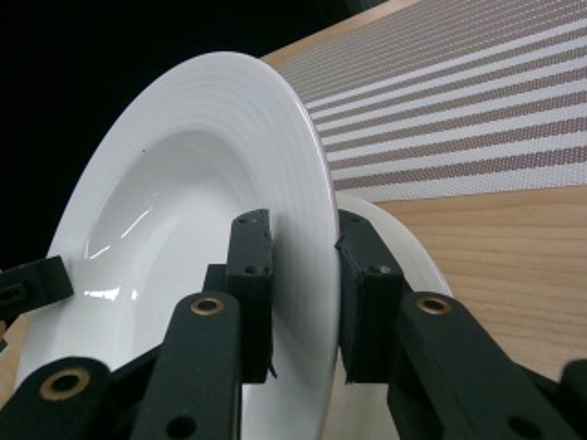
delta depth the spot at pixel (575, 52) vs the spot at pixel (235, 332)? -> 185 millimetres
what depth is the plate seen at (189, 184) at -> 194 millimetres
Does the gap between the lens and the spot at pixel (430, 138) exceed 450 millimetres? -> no
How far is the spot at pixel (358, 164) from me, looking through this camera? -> 286 millimetres
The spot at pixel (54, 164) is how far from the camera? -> 1024 millimetres
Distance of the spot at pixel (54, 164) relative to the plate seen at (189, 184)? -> 1029 millimetres
